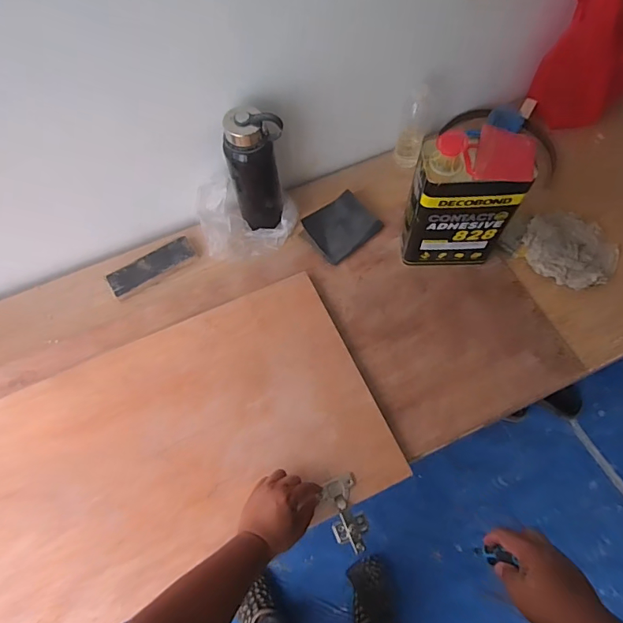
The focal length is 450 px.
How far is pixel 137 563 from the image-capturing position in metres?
0.681

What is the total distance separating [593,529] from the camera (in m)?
1.223

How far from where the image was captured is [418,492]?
4.243ft

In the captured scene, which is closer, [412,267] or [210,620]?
[210,620]

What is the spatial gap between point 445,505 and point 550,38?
1.156 m

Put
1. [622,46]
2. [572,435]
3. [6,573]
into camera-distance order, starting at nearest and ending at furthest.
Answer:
[6,573] < [622,46] < [572,435]

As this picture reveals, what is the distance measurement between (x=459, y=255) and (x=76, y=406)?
2.406 feet

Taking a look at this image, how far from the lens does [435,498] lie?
4.184 feet

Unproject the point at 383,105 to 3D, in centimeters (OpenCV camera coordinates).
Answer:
(14.2, -40.6, 89.4)

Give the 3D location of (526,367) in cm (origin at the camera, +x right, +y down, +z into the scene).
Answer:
(37.6, 9.7, 79.5)

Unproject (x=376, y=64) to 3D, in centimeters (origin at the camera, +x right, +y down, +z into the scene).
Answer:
(11.9, -45.2, 83.0)

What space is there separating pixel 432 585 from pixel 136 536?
0.885 meters

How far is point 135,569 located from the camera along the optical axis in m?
0.677

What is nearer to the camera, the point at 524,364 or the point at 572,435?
the point at 524,364

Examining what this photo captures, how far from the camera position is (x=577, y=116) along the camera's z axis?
39.09 inches

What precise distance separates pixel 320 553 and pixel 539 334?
0.850 meters

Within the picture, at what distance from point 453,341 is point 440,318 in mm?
49

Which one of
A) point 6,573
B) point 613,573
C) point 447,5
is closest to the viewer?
point 6,573

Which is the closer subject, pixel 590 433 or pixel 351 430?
pixel 351 430

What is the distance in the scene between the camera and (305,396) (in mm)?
768

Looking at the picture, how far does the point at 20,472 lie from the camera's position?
74.4 centimetres

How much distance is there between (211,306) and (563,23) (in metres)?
0.885

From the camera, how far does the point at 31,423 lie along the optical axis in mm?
771
